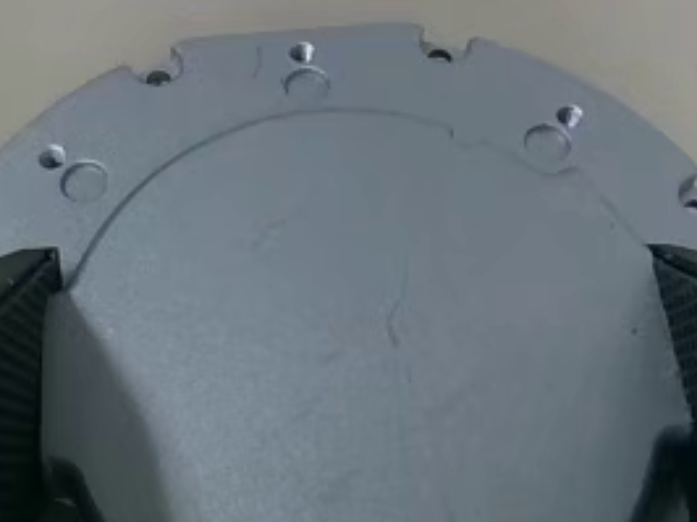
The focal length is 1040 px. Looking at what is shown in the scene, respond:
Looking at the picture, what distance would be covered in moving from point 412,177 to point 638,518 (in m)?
0.037

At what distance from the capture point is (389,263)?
99 millimetres

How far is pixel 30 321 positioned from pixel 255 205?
0.025 m

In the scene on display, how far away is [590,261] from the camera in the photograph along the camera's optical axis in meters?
0.101

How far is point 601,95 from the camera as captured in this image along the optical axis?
0.374ft

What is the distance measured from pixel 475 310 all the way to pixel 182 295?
0.089 feet

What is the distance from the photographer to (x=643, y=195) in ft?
0.355

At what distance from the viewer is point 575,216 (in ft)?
0.340

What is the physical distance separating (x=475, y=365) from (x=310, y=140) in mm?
28

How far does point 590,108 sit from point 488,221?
20mm

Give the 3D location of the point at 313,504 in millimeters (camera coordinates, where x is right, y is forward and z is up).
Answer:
(-3, 88, -20)

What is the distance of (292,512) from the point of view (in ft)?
0.288

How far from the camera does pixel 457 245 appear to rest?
0.101 metres

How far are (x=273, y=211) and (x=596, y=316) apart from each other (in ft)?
0.103

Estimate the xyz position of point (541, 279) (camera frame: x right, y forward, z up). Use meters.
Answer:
(0.018, 0.100, -0.002)

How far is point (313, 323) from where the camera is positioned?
0.096 m

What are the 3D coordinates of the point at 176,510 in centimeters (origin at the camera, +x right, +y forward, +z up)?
(-1.4, 8.7, -2.1)

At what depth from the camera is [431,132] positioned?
10.7 cm
